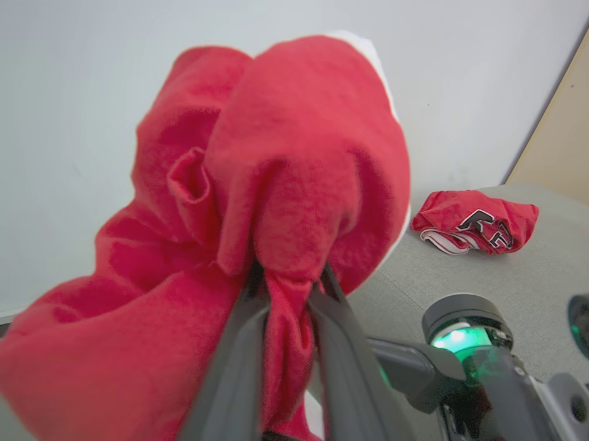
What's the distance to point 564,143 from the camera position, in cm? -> Approximately 134.4 centimetres.
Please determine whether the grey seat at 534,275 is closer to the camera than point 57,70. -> no
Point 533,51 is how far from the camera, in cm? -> 113.6 centimetres from the camera.
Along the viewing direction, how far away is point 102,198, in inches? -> Maybe 23.4 inches.
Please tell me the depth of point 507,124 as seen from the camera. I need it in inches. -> The camera is 51.7 inches from point 507,124.
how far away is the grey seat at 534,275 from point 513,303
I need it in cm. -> approx 10.9 centimetres
